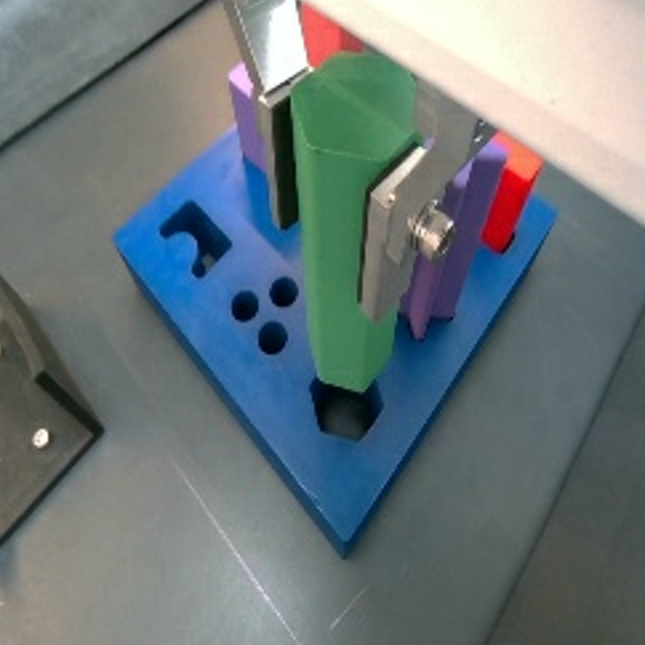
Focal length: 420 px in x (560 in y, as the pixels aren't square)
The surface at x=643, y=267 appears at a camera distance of 33.8 centimetres.
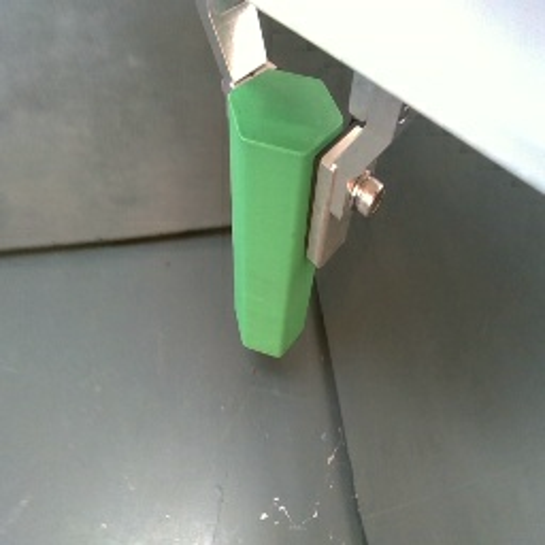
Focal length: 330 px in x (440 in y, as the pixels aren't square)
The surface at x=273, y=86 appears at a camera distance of 13.1 centimetres.
